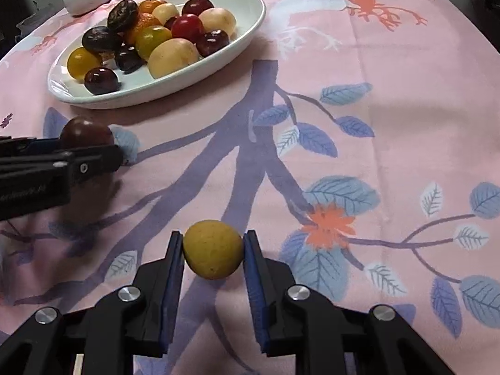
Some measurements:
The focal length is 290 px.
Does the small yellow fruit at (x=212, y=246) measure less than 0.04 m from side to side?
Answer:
yes
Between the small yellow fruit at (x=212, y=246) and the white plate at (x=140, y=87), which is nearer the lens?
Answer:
the small yellow fruit
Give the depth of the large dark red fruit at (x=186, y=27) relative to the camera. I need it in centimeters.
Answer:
24.2 cm
